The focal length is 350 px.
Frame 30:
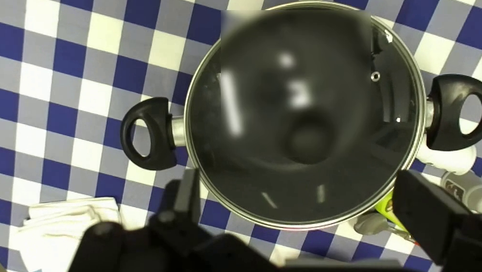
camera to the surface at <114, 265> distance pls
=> Estimated at 9.0 centimeters.
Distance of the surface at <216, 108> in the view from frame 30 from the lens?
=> It's 37.8 centimeters away.
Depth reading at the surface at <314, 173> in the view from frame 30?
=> 42.1 centimeters or so.
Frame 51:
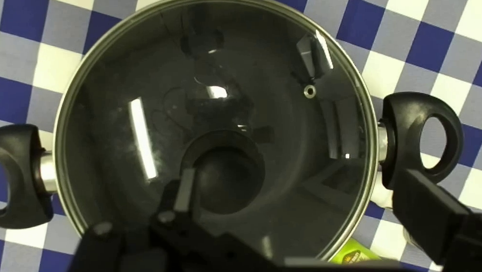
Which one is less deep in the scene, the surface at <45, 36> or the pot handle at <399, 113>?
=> The pot handle at <399, 113> is in front.
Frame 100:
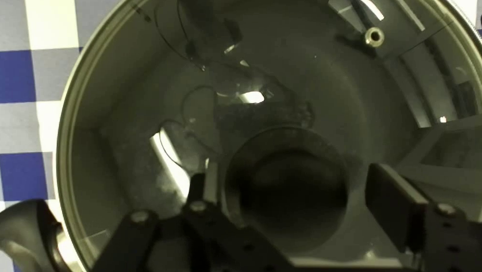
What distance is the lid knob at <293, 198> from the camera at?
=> The depth is 16.0 centimeters.
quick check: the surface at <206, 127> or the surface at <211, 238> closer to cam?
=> Going with the surface at <211, 238>.
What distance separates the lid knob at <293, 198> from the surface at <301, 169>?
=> It comes to 1.4 centimeters.
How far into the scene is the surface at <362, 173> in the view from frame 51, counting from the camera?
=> Around 29.0 centimeters.
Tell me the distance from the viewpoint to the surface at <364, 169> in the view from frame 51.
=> Estimated at 29.0 centimeters.
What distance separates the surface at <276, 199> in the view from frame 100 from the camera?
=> Close to 16.1 centimeters.
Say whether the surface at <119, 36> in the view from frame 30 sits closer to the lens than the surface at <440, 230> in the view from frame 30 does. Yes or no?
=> no
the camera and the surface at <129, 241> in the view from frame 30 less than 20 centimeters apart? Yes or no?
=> yes
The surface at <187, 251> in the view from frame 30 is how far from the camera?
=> Its depth is about 9.8 centimeters.
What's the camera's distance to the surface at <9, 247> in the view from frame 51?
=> 38.3 centimeters or so.
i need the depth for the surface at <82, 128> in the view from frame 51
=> Around 26.4 centimeters.
